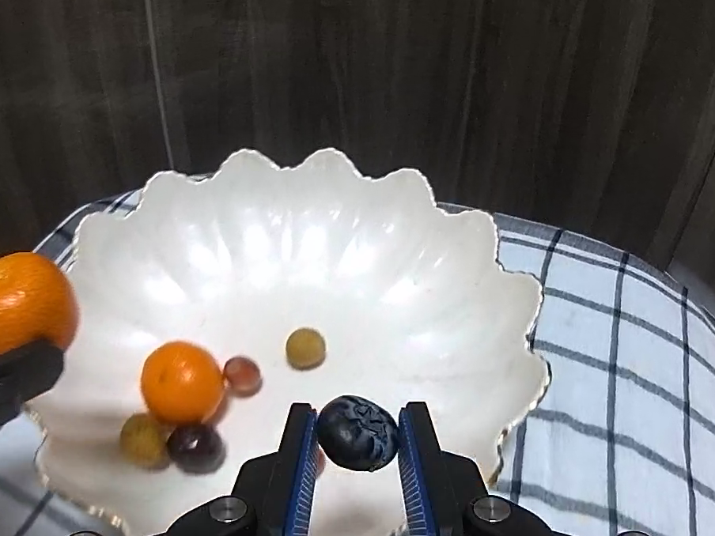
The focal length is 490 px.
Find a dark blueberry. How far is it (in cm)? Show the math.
Position in the image: (357, 433)
Edges: (344, 467), (370, 402)
Span in pixels = √((370 − 344)² + (467 − 402)²) = 70 px
True span ≈ 1.7 cm
Distance = focal length × true span / span in pixels = 490 × 1.7 / 70 = 11.9 cm
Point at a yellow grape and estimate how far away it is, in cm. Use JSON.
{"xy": [145, 439], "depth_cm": 21.1}
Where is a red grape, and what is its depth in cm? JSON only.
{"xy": [240, 375], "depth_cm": 25.3}
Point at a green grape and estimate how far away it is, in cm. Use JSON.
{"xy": [304, 348], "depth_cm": 27.3}
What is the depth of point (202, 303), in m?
0.317
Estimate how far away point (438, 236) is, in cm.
31.2
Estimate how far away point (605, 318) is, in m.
0.320
